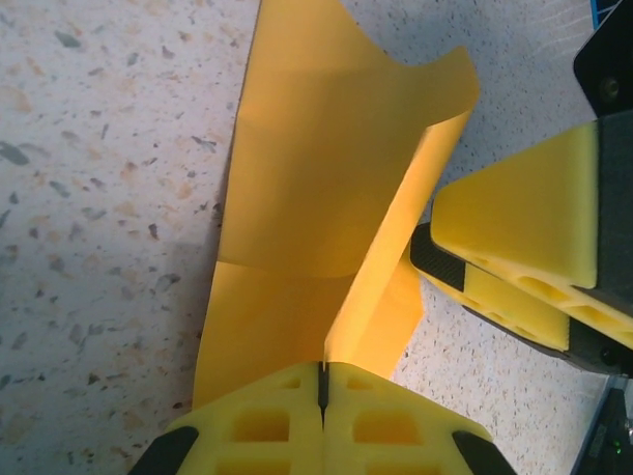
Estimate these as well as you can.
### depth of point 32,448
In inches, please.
2.9 in.

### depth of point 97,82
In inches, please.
3.4 in.

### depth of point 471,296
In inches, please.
5.5 in.

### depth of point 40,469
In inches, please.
2.9 in.

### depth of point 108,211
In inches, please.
3.4 in.

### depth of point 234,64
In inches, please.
4.3 in.

